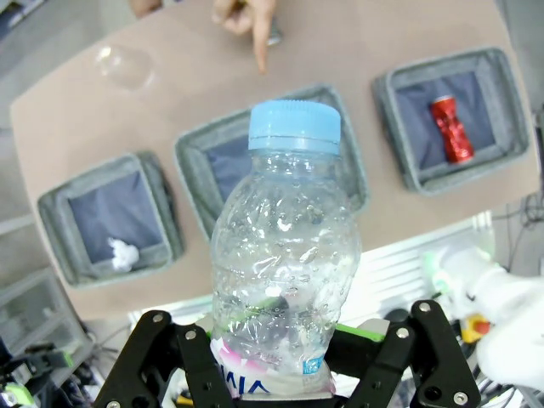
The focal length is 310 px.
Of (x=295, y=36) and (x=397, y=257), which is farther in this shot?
(x=397, y=257)

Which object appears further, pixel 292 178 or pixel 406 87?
pixel 406 87

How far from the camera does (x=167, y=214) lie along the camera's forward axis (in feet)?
1.82

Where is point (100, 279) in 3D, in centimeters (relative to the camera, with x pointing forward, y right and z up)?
(58.9, -36.4, -14.4)

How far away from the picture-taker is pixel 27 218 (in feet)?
4.75

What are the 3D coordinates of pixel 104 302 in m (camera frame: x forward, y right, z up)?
(0.653, -0.400, -0.216)

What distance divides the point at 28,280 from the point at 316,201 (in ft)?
6.28

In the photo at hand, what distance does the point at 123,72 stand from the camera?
475 millimetres

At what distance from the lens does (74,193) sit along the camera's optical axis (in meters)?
0.59

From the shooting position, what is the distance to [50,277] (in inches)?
59.77

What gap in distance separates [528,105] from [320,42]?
0.49 m

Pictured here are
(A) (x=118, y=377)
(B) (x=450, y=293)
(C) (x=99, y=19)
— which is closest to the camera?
(A) (x=118, y=377)

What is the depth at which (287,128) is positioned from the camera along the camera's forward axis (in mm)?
88

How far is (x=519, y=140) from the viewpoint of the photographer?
472 mm

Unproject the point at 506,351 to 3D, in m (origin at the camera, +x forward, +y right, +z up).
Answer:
(0.371, 0.388, -0.230)

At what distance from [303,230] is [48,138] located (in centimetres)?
74.0

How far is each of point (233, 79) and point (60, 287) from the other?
173.3 centimetres

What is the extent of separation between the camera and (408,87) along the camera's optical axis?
0.51m

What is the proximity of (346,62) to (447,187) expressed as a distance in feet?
0.95

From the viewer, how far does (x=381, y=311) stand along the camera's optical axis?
771mm

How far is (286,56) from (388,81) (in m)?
0.19

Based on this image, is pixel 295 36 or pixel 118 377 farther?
pixel 295 36

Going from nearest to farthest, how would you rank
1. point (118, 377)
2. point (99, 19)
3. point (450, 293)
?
point (118, 377), point (450, 293), point (99, 19)
